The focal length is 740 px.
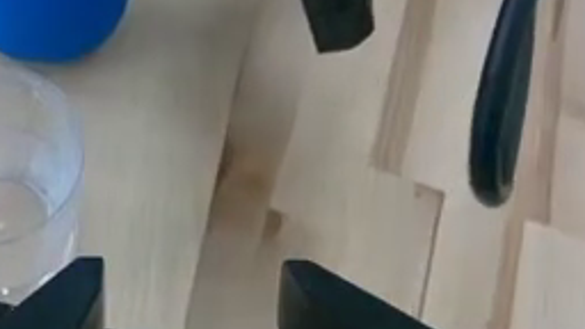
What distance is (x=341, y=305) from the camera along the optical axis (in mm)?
91

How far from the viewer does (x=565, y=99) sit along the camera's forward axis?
1.562ft

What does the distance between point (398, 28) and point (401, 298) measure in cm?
16.9

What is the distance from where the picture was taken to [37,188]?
31.6 cm

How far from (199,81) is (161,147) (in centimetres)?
4.3

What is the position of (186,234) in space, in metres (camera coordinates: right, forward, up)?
(-0.048, 0.331, -0.031)

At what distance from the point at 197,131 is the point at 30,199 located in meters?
0.087

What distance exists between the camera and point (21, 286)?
0.983 ft

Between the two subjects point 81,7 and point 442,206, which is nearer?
point 81,7

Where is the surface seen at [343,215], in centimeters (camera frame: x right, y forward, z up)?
(2.5, 40.7, -2.7)

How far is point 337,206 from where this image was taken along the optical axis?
0.408m

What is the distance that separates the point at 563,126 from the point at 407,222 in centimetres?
11.9

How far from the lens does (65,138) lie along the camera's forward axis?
33.0cm

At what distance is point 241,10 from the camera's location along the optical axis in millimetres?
392

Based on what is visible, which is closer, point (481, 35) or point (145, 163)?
point (145, 163)

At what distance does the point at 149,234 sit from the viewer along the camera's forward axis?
326 mm

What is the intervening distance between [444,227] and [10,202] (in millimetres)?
230

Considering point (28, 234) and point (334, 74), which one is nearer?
point (28, 234)

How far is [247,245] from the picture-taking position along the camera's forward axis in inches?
15.18

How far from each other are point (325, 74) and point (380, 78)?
0.107ft

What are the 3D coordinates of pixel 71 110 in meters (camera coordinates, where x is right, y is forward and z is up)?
(-0.106, 0.343, 0.026)
